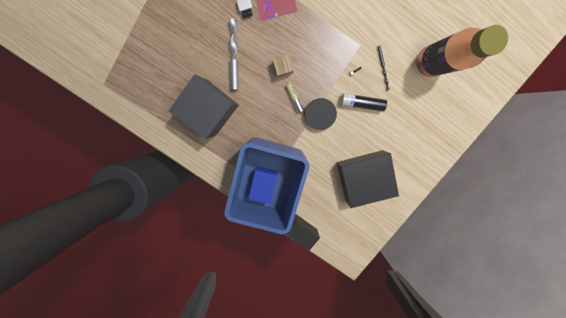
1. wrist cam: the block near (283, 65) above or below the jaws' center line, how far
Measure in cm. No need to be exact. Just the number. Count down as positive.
-13
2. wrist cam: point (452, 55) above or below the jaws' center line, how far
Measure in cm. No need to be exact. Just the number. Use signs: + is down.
-13
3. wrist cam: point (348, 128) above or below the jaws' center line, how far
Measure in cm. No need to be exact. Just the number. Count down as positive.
-4
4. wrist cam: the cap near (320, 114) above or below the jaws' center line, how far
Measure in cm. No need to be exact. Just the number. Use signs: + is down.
-6
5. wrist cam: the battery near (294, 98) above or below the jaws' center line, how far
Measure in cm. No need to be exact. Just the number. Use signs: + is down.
-8
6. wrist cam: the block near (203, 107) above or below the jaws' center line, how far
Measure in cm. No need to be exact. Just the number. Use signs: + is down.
-7
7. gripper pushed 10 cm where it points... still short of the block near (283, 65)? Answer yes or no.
yes
